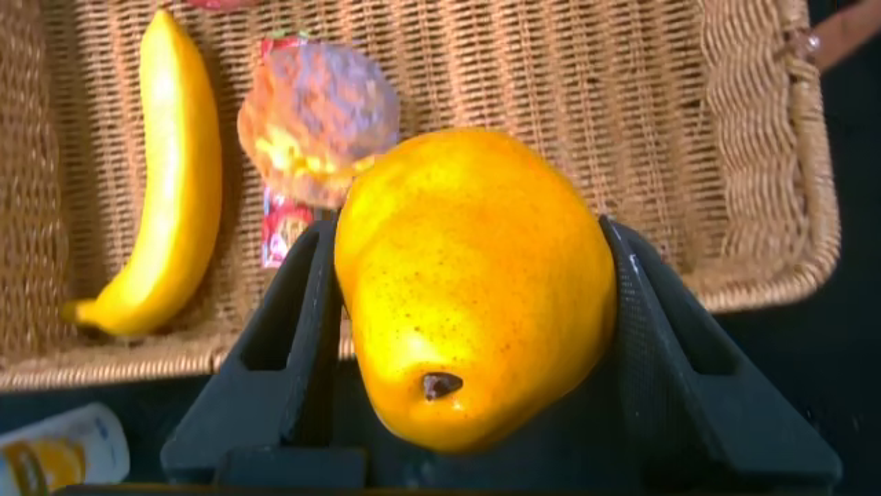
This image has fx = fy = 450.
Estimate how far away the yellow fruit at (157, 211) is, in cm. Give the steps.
Physical span ≈ 15.8 cm
Edges: (121, 335), (202, 61)
Apparent span = √((202 - 121)² + (335 - 61)²) = 286 px
Depth = focal length · physical span / apparent span = 450 · 15.8 / 286 = 24.9 cm
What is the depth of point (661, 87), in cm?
24.4
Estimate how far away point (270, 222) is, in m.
0.230
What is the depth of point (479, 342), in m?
0.076
